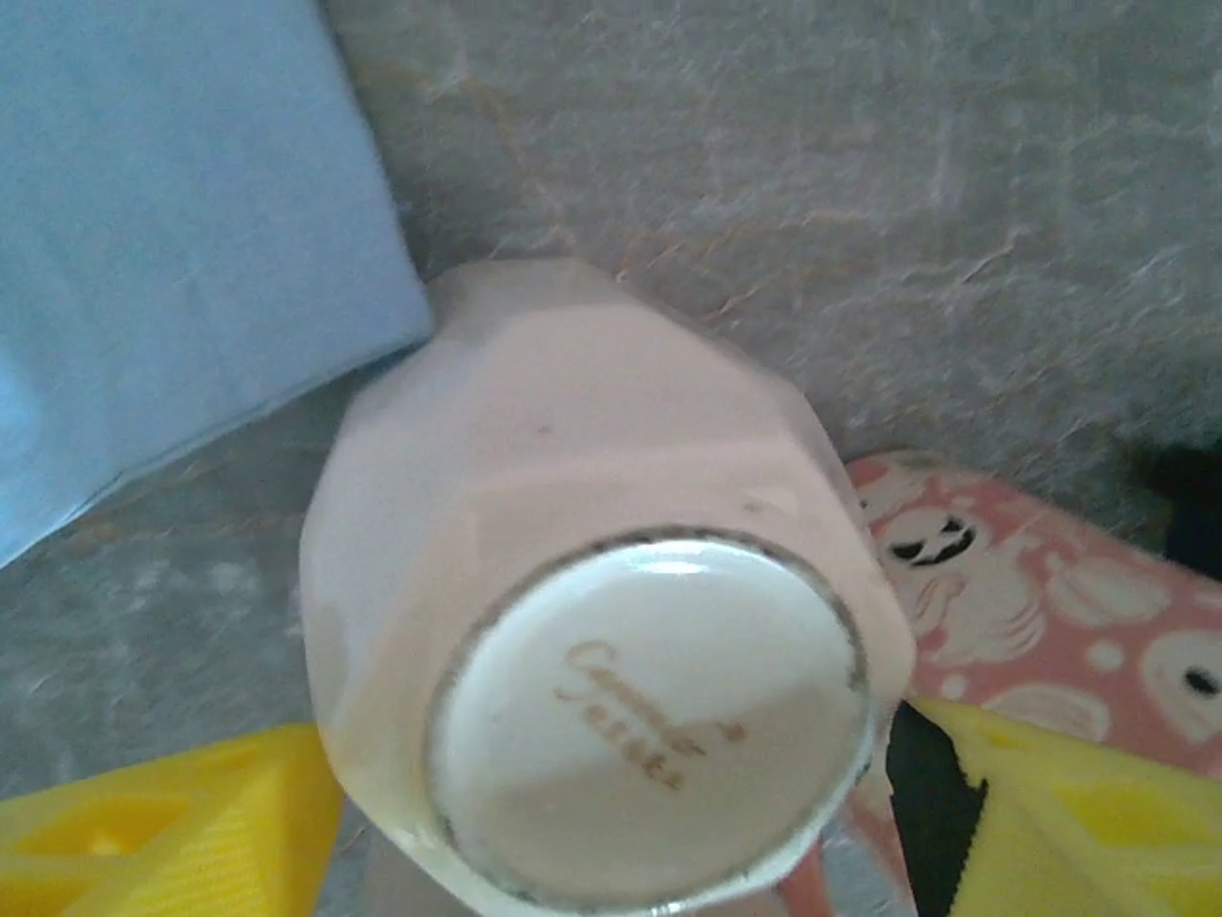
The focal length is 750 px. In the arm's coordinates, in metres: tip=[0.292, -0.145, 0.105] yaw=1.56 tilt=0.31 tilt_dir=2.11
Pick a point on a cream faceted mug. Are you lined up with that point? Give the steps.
Cream faceted mug: at (631, 575)
Spot straight below the gripper: (611, 738)
Gap right in the picture ≈ -0.002 m
Gap up in the picture ≈ 0.030 m
Picture right, in the arm's axes = (cos(yaw), sin(yaw)) = (cos(1.56), sin(1.56)) = (0.011, 1.000)
Picture up, in the arm's axes = (-sin(yaw), cos(yaw)) = (-1.000, 0.011)
Move = gap right × picture right + gap up × picture up = -0.002 × (0.011, 1.000) + 0.030 × (-1.000, 0.011) = (-0.030, -0.002) m
Target = tip + move = (0.292, -0.145) + (-0.030, -0.002) = (0.262, -0.147) m
Distance to move = √((-0.030)² + (-0.002)²) = 0.030 m
Lined up (within 0.02 m)? 0.030 ≥ 0.02, so no
